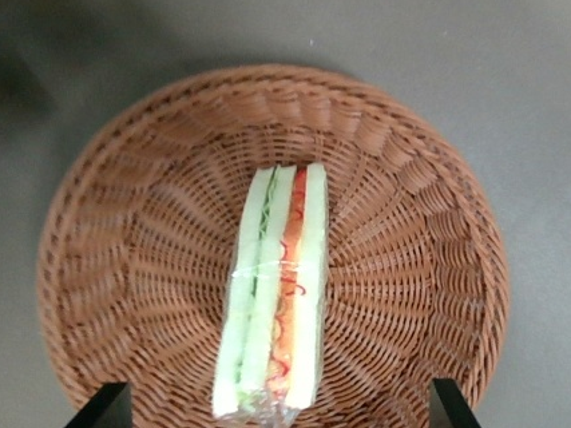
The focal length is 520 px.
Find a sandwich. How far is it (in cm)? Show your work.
Position in the image: (276, 289)
Opposite edges: (228, 293), (324, 300)
Size in the image = √((324 - 228)² + (300 - 293)²) = 96 px
Real size ≈ 5.2 cm
Depth = focal length × real size / size in the image = 520 × 5.2 / 96 = 28.2 cm
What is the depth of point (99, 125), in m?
0.356
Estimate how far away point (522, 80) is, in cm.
35.8
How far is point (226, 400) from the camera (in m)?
0.248
